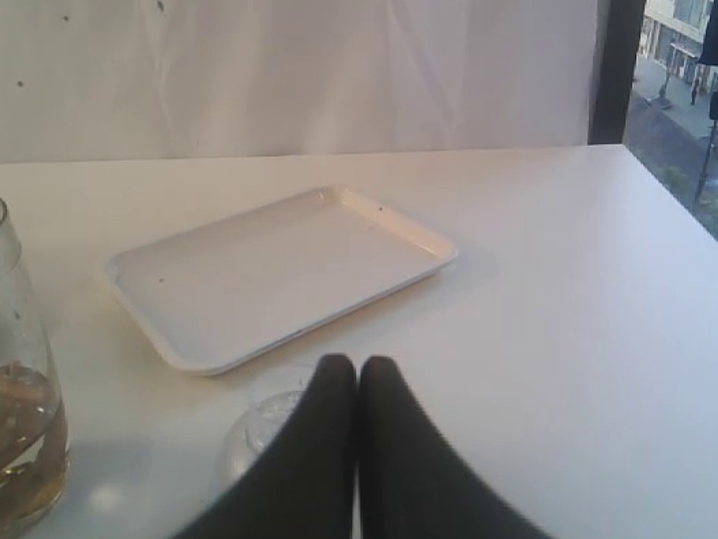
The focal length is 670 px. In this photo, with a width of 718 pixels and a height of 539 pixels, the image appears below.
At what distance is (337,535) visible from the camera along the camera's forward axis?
69 mm

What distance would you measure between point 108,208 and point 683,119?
2162mm

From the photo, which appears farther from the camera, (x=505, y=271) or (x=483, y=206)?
(x=483, y=206)

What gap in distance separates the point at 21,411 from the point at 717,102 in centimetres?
119.8

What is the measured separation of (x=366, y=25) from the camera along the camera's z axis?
2.176ft

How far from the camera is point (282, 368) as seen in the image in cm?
42.1

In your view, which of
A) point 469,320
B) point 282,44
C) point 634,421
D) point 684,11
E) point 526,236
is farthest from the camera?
point 684,11

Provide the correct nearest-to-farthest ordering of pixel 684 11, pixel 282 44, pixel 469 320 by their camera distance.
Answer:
pixel 469 320, pixel 282 44, pixel 684 11

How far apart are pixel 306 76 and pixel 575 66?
0.914 ft

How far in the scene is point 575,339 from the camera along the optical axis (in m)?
0.439

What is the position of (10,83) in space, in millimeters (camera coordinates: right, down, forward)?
(-360, -192, 684)

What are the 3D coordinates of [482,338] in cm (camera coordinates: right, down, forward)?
(8.0, 4.5, 44.2)

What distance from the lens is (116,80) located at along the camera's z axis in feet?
2.251

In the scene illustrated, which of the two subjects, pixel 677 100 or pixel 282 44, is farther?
pixel 677 100

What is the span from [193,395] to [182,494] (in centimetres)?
7.4

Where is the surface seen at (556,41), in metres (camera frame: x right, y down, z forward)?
(0.200, -0.231, 0.679)

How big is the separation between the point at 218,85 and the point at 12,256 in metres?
0.455

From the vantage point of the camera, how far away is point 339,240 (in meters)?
0.564

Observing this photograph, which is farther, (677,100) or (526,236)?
(677,100)

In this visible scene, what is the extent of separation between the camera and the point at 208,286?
507mm

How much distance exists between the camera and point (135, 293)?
0.500 m

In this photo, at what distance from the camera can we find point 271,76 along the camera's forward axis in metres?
0.689

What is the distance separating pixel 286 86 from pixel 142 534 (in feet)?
1.607
